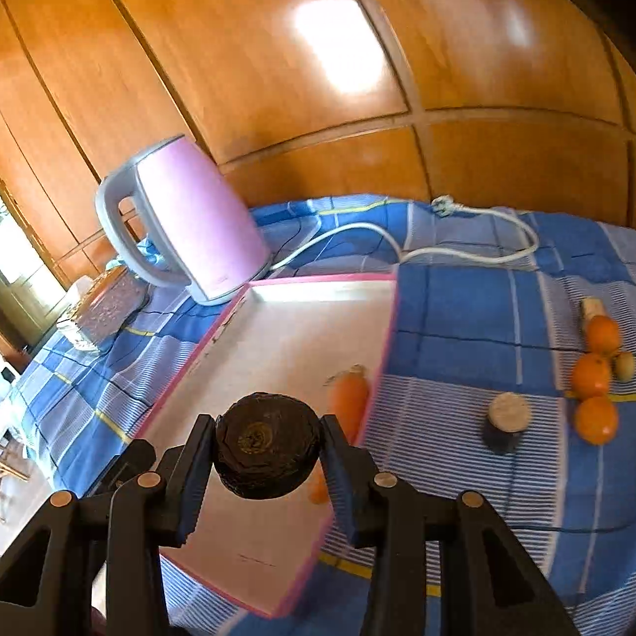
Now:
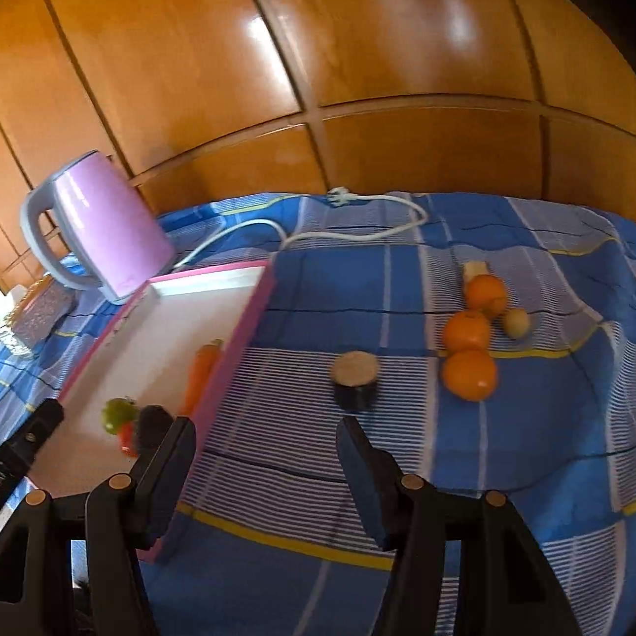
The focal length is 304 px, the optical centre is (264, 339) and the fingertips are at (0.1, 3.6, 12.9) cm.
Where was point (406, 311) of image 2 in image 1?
[532, 346]
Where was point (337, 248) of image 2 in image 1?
[460, 267]
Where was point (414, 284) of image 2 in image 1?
[539, 317]
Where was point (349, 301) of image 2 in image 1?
[480, 330]
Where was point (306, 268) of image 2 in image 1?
[432, 287]
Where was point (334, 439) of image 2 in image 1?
[487, 484]
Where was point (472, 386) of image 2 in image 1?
[598, 433]
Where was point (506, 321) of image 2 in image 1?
[617, 363]
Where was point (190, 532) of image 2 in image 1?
[334, 583]
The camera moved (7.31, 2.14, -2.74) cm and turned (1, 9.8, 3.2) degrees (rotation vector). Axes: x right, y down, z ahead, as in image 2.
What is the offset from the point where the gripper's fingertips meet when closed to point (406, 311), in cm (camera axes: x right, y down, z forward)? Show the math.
In image 1: (532, 346)
Lens distortion: too large to triangulate
Depth by eye ≈ 24.8 cm
Right of the camera ≈ 12.6 cm
Down from the camera ≈ -2.4 cm
From the fingertips = (right, down, depth) − fingertips = (12.6, -2.4, 24.8) − (0.1, 3.6, 12.9) = (12.5, -6.0, 11.9) cm
If I closed now, would that point be between the fingertips? no
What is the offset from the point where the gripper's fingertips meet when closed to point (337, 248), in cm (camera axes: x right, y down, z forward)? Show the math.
In image 1: (460, 267)
Lens distortion: too large to triangulate
Depth by eye ≈ 33.2 cm
Right of the camera ≈ 8.4 cm
Down from the camera ≈ -10.5 cm
From the fingertips = (right, down, depth) − fingertips = (8.4, -10.5, 33.2) − (0.1, 3.6, 12.9) = (8.3, -14.1, 20.3) cm
If I closed now, would that point be between the fingertips? no
